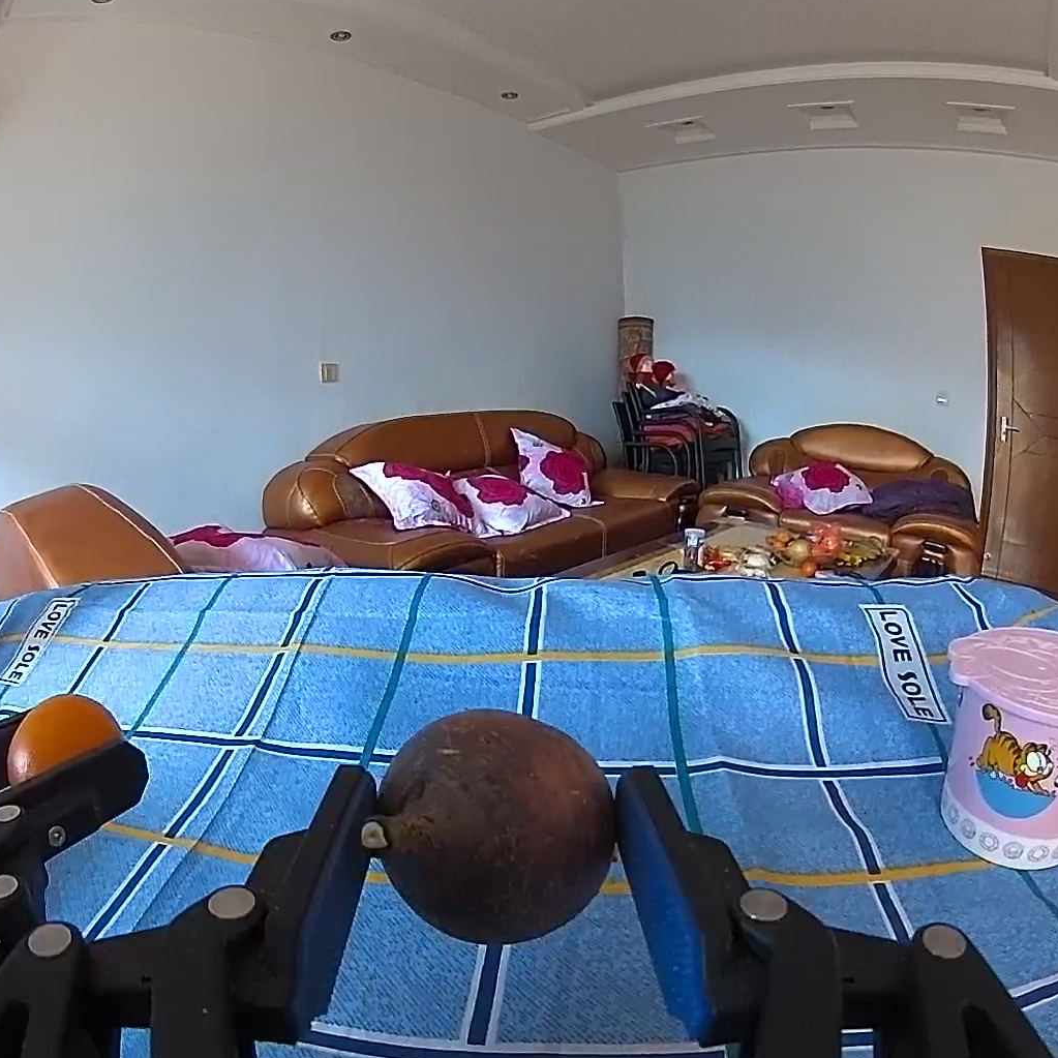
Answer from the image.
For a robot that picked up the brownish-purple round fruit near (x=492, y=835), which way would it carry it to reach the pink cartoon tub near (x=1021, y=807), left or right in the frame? right
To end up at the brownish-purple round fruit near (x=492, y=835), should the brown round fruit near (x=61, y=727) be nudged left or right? right
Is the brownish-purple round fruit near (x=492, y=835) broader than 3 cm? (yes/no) yes
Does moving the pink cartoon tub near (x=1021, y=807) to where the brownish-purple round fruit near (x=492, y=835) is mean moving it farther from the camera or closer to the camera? closer
